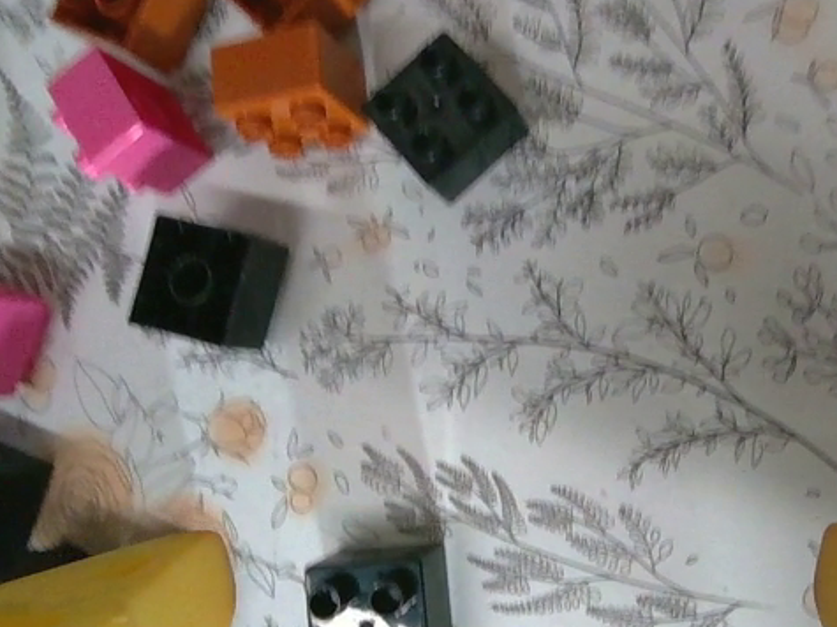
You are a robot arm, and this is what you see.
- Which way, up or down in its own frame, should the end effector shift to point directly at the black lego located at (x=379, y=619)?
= down
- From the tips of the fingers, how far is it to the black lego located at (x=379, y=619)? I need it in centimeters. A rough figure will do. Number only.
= 9
